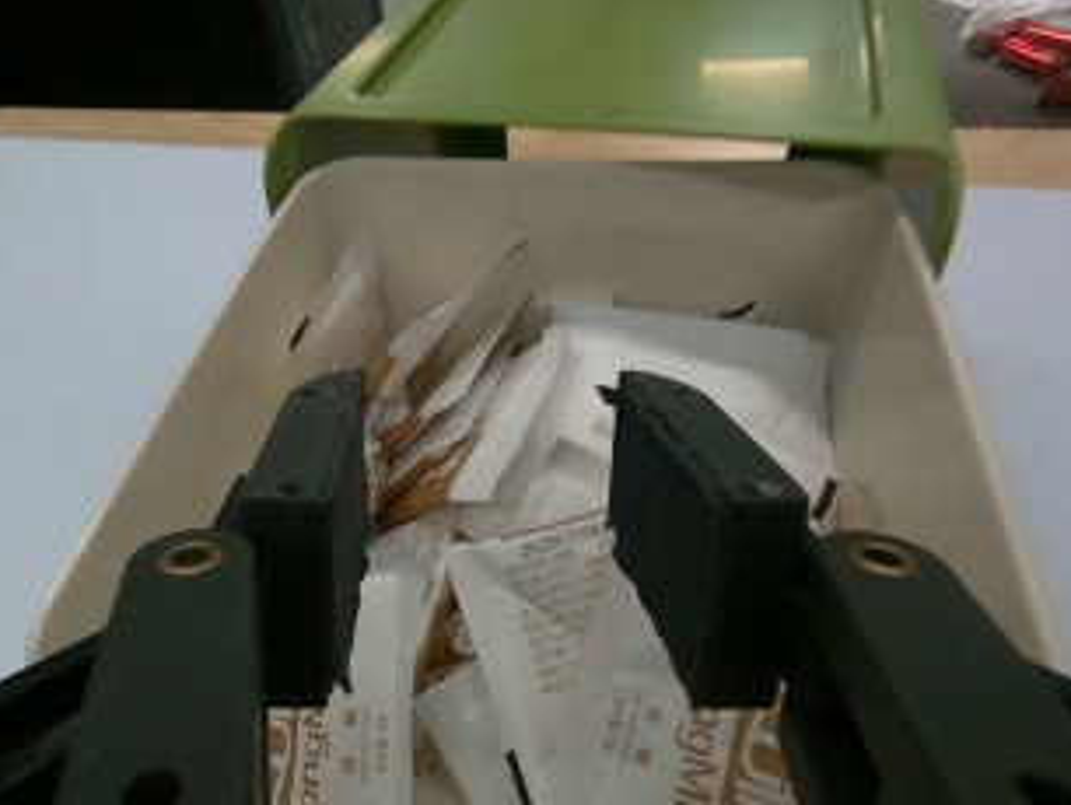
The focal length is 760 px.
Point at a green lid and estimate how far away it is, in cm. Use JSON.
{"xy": [635, 54], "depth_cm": 19.2}
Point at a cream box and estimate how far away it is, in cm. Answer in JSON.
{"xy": [197, 421], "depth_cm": 14.7}
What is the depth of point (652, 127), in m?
0.156
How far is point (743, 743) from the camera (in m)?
0.136
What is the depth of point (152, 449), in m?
0.135
